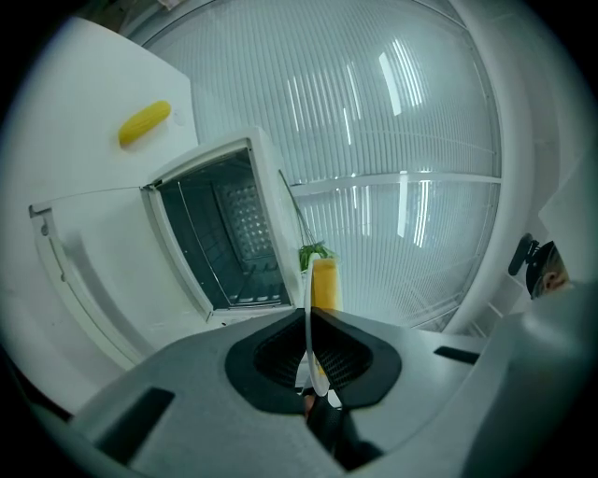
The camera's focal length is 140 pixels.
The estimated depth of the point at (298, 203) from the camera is 48.9 centimetres.
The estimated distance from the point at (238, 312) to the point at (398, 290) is 80.9 centimetres.
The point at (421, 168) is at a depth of 43.2 centimetres.
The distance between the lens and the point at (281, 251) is 23.4 centimetres.
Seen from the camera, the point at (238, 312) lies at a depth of 29.9 centimetres.
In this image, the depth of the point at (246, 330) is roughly 6.8 centimetres.
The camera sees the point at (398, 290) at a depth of 69.1 centimetres.
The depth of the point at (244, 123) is 36.6 centimetres.
